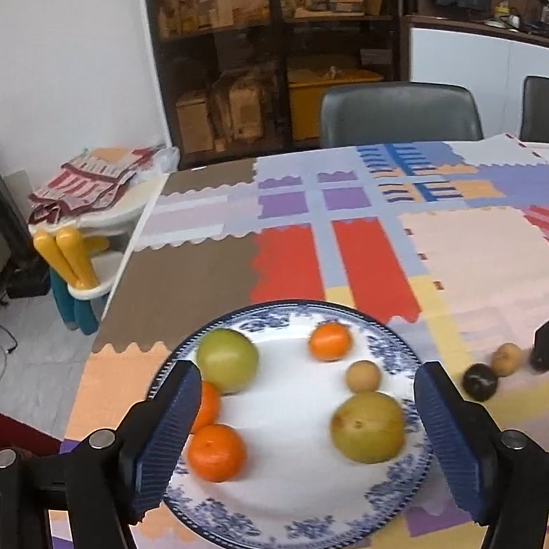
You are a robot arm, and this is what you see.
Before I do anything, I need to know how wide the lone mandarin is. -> 35 mm
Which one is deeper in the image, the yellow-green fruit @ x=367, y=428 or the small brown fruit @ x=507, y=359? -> the small brown fruit
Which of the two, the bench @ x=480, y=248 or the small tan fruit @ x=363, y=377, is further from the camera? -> the bench
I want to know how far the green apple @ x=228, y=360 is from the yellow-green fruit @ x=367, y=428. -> 109 mm
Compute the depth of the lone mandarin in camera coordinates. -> 282 mm
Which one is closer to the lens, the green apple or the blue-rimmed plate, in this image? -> the blue-rimmed plate
